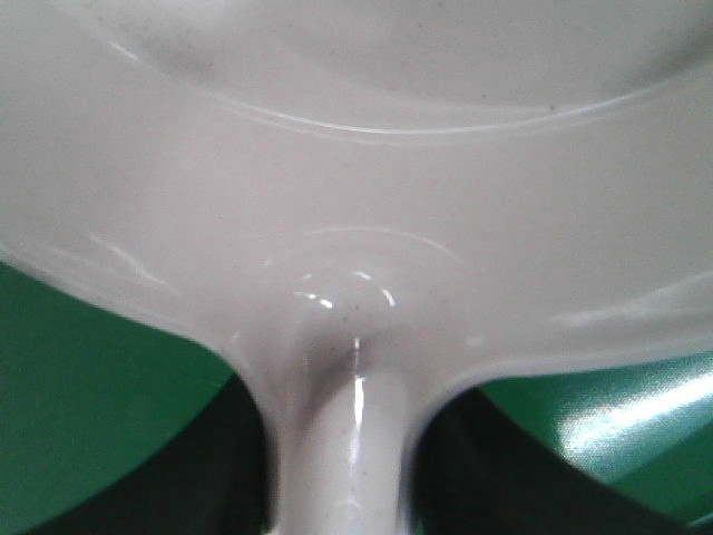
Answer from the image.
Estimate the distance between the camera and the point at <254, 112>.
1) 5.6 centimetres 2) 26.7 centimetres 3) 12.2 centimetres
3)
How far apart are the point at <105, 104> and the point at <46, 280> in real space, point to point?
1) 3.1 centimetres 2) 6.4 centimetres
2)
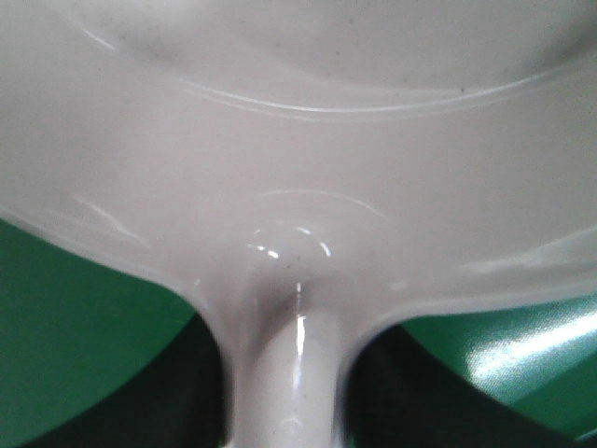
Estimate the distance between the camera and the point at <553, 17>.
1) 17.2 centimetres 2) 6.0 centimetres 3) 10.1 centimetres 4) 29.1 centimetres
3)
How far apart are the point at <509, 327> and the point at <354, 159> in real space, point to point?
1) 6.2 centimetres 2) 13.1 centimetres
2)
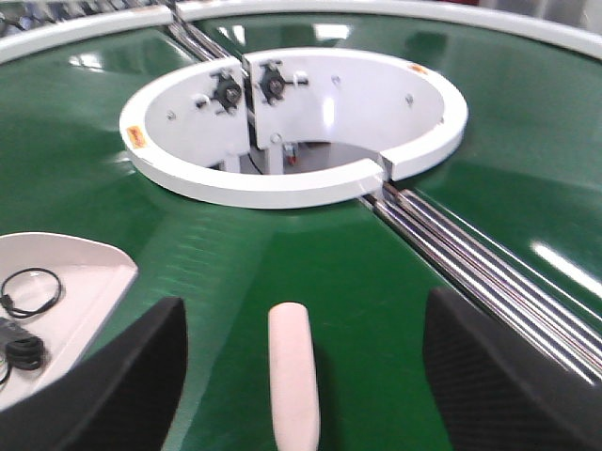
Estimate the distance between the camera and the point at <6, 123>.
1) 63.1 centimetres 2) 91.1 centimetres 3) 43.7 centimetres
2)
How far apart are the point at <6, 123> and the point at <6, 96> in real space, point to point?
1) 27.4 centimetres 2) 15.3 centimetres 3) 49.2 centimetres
2)
